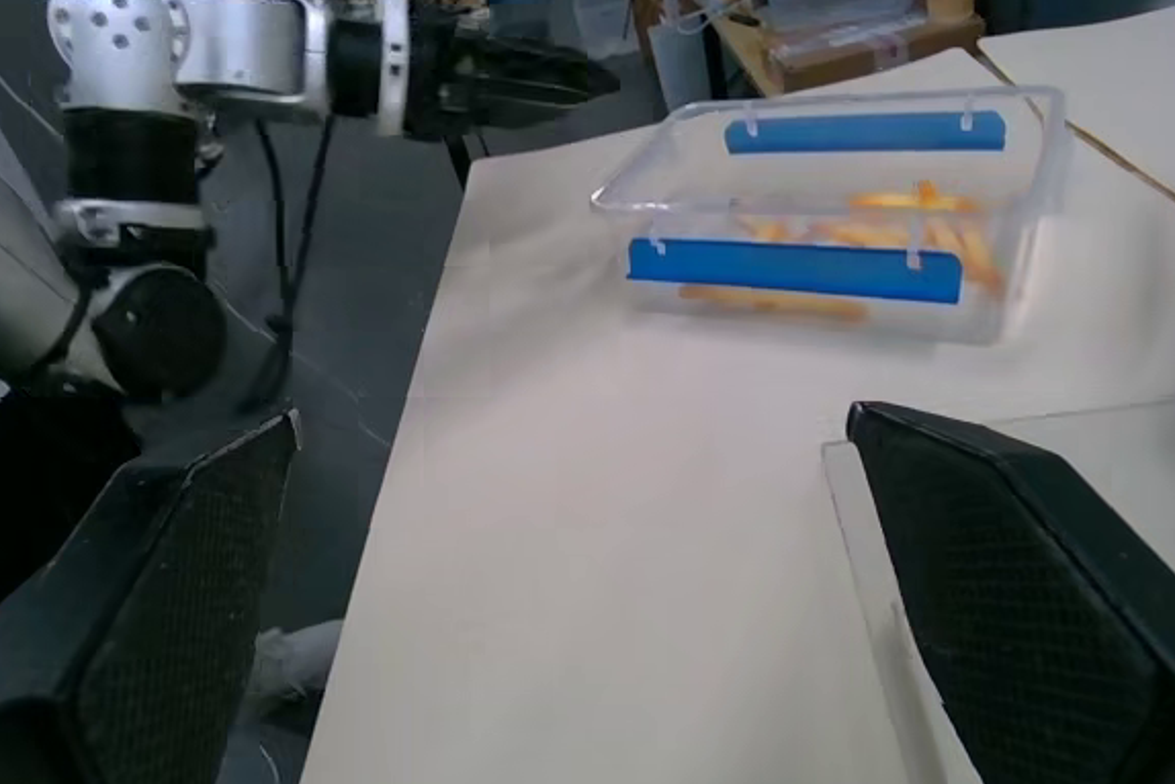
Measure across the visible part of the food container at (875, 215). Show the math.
True span ≈ 17.9 cm
Edges: (604, 215), (1040, 215)
Span in the image = 1040 - 604 = 436 px
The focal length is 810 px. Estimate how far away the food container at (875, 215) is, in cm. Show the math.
Depth = focal length · true span / span in the image = 810 · 17.9 / 436 = 33.3 cm
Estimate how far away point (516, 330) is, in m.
0.441
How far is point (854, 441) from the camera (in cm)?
10.3
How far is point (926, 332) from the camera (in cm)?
34.7
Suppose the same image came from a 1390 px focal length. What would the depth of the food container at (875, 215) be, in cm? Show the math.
Depth = focal length · true span / span in the image = 1390 · 17.9 / 436 = 57.1 cm
